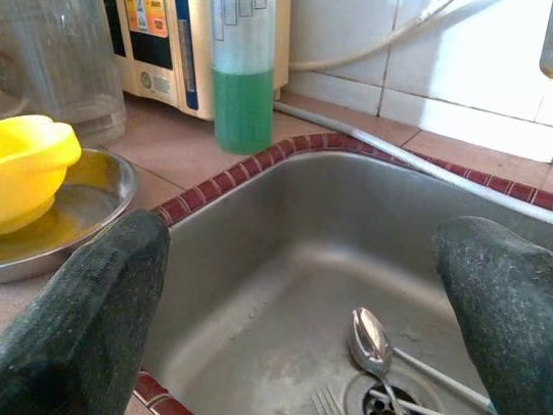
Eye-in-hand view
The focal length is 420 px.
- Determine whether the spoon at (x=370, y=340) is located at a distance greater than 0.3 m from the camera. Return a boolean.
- True
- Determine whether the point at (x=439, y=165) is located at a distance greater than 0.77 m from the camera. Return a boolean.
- False
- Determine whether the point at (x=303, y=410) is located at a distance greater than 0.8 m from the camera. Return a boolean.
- False
